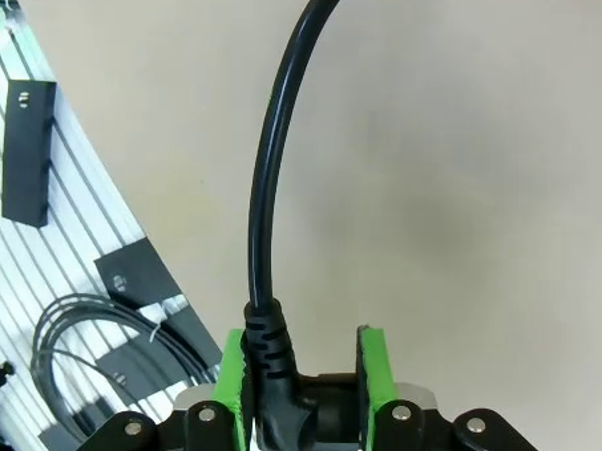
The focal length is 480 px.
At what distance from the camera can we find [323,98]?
0.222 metres

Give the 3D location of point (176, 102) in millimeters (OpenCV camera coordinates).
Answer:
(-65, -64, 239)

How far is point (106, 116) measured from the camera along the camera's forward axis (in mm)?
250

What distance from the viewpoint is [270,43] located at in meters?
0.221

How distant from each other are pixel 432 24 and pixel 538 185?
89 millimetres

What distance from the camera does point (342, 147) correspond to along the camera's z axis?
22.5 centimetres

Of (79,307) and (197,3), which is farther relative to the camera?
(79,307)

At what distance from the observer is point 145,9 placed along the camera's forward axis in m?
0.232

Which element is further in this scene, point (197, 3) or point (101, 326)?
point (101, 326)

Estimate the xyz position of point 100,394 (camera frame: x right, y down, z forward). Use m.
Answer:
(-0.223, 0.188, 0.483)

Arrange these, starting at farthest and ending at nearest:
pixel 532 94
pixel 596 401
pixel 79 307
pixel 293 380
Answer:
pixel 79 307 → pixel 596 401 → pixel 532 94 → pixel 293 380

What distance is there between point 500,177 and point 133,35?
20.1 cm

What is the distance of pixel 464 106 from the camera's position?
0.681ft

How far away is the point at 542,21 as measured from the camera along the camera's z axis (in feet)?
0.621

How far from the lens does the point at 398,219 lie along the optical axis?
226 mm

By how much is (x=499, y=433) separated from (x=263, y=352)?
0.220 ft

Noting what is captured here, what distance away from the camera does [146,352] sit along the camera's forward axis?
44.1cm

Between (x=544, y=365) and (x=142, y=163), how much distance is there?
0.785 ft

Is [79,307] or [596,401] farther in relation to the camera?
[79,307]

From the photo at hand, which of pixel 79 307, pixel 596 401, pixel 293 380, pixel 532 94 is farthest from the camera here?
pixel 79 307

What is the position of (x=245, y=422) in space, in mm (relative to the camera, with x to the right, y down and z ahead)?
(-14, 49, 114)

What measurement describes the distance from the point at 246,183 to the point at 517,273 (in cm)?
14.1

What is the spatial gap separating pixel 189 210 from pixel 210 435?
0.167 meters
